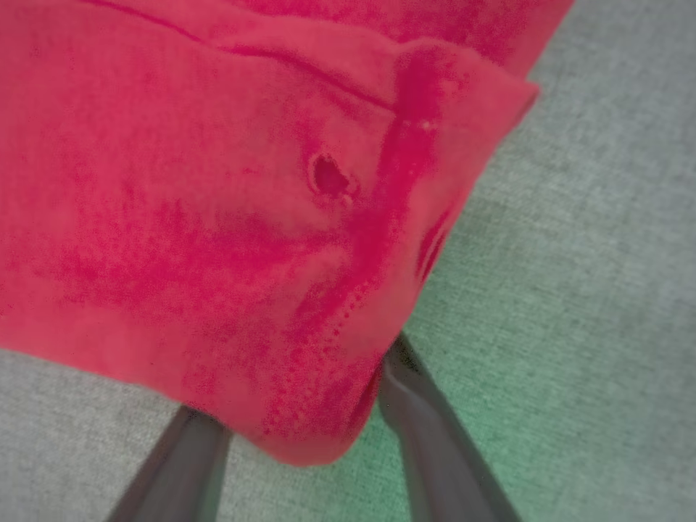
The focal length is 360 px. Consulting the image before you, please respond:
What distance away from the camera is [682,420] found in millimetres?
102

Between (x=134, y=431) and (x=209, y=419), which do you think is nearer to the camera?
(x=209, y=419)

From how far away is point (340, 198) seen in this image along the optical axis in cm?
8.1

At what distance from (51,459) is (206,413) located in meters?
0.065

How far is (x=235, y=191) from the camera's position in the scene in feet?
0.261

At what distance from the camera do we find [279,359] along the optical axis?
0.076 meters

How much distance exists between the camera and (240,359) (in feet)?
0.251

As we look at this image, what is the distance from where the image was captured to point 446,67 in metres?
0.075

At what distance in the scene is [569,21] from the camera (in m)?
0.090

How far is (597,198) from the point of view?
94 millimetres

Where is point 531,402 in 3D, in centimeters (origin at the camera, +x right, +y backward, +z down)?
(4.7, -9.9, 3.7)

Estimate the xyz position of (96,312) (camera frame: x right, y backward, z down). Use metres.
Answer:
(-0.060, -0.080, 0.013)

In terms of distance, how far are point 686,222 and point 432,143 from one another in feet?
0.232

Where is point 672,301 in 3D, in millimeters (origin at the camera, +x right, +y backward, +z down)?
(81, -97, 10)

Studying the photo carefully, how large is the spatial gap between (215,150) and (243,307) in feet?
0.119

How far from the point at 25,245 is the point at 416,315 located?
9.9cm

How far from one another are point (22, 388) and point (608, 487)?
6.43 inches

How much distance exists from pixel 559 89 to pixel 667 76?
0.028 m

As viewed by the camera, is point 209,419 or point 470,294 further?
point 470,294

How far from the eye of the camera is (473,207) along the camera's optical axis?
0.091 metres
